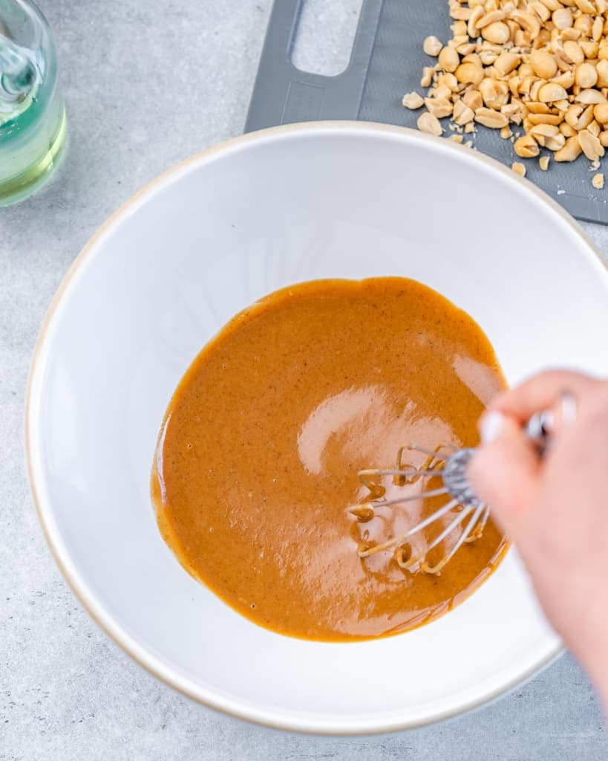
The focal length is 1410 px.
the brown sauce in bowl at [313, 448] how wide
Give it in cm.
Approx. 15.5 centimeters.
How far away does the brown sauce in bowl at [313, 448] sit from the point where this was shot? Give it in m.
Approx. 0.587 meters.
